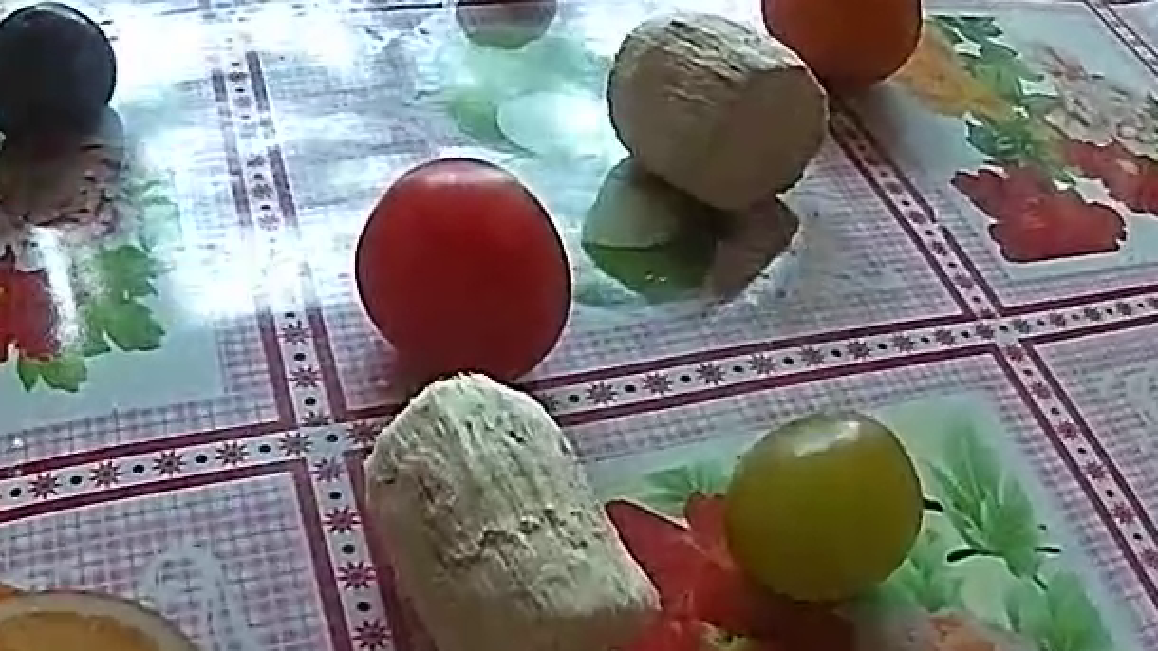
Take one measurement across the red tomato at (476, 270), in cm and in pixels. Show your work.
Physical size ≈ 3.2 cm
Endpoints: (354, 270), (572, 270)
Apparent size = 572 - 354 = 218 px
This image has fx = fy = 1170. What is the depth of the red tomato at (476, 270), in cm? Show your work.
Distance = focal length · physical size / apparent size = 1170 · 3.2 / 218 = 17.2 cm
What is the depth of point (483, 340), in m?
0.169
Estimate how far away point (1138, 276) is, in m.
0.218
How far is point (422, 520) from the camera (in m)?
0.139
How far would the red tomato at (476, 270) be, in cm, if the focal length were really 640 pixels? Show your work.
Distance = focal length · physical size / apparent size = 640 · 3.2 / 218 = 9.4 cm
